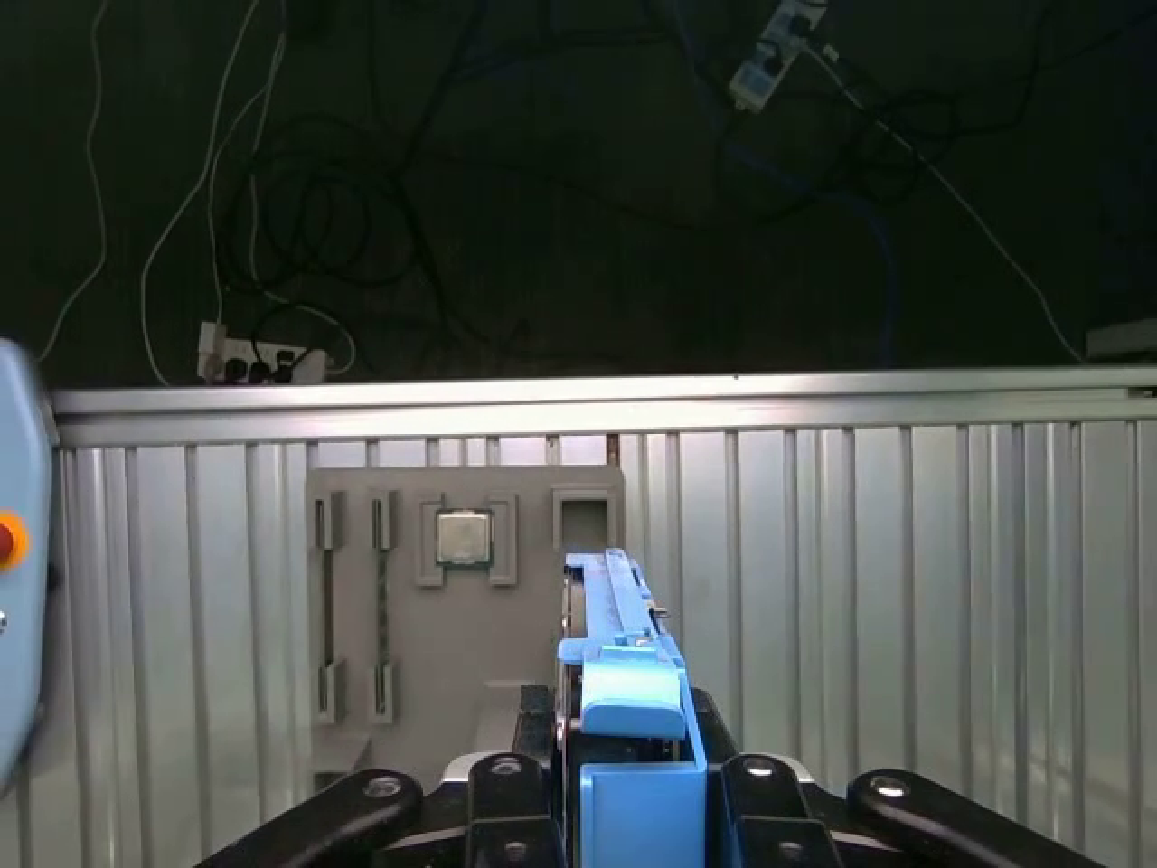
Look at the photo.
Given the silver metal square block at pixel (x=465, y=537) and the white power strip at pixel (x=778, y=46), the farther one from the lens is the white power strip.
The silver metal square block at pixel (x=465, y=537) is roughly 3.5 cm across.
